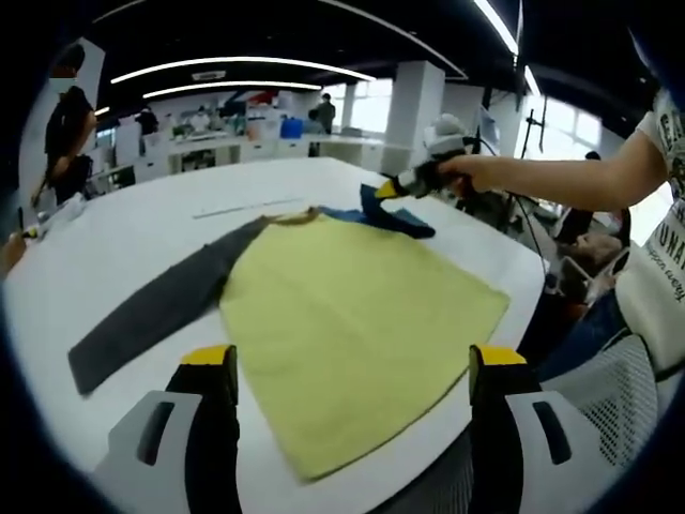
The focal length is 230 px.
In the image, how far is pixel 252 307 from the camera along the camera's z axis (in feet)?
0.819

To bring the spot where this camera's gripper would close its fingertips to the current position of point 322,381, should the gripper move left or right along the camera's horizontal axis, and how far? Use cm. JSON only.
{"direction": "left", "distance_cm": 2.5}

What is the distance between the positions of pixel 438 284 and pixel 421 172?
0.179 meters

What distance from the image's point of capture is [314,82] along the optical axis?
4974 mm

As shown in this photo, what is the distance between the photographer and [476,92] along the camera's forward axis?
3148 millimetres

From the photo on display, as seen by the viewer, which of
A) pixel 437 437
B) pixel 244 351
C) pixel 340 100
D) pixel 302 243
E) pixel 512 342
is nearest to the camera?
pixel 437 437

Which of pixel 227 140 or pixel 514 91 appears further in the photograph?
pixel 514 91

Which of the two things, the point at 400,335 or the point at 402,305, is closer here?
the point at 400,335

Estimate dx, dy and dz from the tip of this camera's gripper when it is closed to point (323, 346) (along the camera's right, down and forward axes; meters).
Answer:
(-0.027, 0.046, 0.096)

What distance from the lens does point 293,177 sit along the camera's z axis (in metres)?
0.771

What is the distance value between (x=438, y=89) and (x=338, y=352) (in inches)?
189.04

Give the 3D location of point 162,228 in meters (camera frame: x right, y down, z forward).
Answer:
(-0.431, -0.056, 0.378)

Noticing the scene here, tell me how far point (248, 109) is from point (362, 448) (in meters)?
6.061

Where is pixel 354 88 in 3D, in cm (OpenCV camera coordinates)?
(6.7, -419.8, 466.8)

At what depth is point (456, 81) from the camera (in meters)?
3.346

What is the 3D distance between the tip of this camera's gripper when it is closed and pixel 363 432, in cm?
10.0

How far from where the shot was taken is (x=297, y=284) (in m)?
0.297

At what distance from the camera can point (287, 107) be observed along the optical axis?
5.008 m

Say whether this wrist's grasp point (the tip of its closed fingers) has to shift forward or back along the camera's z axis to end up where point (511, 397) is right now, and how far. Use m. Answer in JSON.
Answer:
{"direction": "back", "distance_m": 0.070}

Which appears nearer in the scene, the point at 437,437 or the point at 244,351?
the point at 437,437

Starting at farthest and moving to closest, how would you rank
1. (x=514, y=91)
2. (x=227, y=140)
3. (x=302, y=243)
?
(x=514, y=91), (x=227, y=140), (x=302, y=243)

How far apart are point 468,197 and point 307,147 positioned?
2453 millimetres

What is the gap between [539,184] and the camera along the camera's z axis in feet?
0.744

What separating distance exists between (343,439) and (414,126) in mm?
4297

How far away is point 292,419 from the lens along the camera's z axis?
0.148m

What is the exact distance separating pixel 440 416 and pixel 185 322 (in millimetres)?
291

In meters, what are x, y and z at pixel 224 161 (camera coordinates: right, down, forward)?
(-2.508, -1.809, 3.674)
